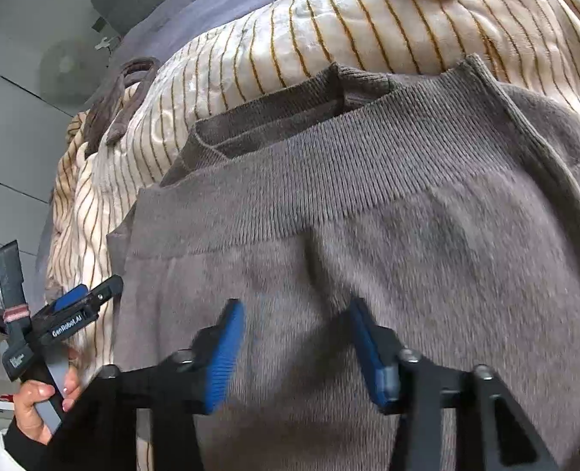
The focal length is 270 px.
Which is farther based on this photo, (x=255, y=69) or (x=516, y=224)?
(x=255, y=69)

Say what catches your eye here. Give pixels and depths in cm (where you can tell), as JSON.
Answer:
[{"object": "waistband", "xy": [366, 177], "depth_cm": 13.5}, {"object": "white wall", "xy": [1, 118]}]

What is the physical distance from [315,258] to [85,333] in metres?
0.345

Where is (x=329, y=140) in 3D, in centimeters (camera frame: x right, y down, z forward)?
(2.3, -5.7, 15.1)

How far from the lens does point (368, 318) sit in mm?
101

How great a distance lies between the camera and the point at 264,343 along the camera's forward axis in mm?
140

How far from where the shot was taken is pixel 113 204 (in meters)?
0.283

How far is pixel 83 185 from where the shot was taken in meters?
0.314

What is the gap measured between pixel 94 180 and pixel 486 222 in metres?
0.436

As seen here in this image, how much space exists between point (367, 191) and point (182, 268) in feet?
0.466

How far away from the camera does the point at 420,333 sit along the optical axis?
0.340 ft

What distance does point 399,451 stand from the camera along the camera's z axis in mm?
45

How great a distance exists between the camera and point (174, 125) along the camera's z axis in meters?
0.213

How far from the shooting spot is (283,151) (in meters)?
0.168

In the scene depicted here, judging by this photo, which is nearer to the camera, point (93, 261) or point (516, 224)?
point (516, 224)

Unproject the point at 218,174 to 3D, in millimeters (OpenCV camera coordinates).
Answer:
(-54, -46, 194)

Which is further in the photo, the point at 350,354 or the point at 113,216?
the point at 113,216

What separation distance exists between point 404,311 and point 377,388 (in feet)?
0.163
